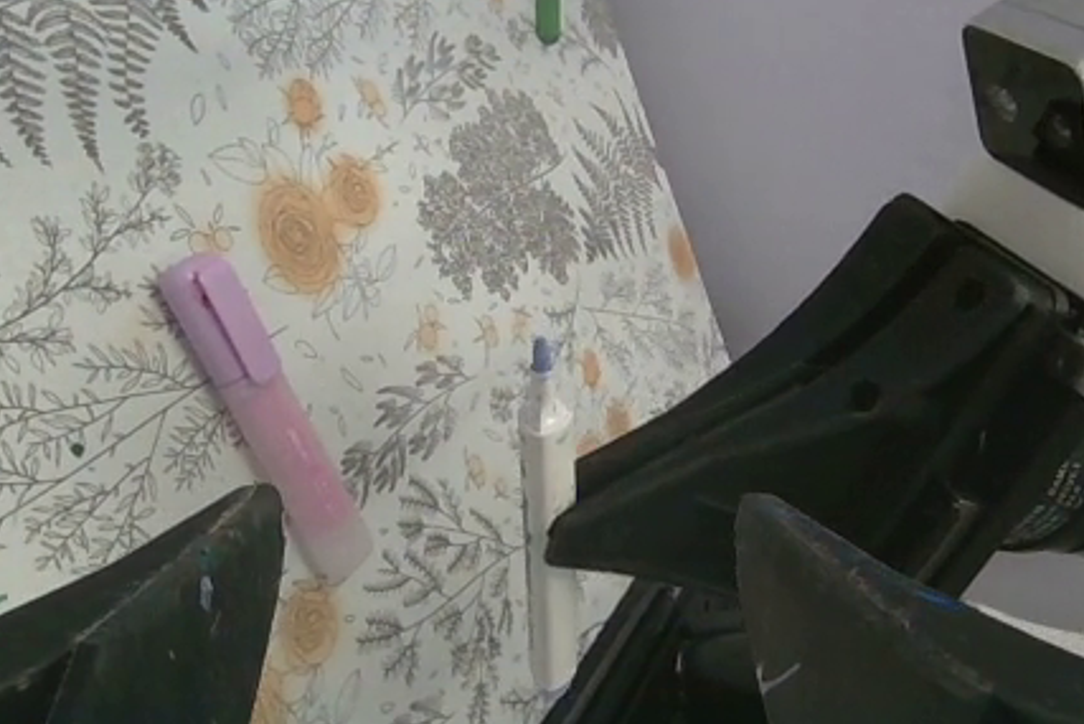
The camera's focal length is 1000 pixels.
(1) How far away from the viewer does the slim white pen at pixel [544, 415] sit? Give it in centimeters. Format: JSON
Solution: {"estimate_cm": 21}
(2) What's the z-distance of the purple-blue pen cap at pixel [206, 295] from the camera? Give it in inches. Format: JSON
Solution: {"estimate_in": 12}
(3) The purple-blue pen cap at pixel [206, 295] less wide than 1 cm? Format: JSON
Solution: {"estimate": false}
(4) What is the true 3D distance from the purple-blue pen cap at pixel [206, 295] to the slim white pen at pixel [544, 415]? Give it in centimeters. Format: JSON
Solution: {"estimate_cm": 14}
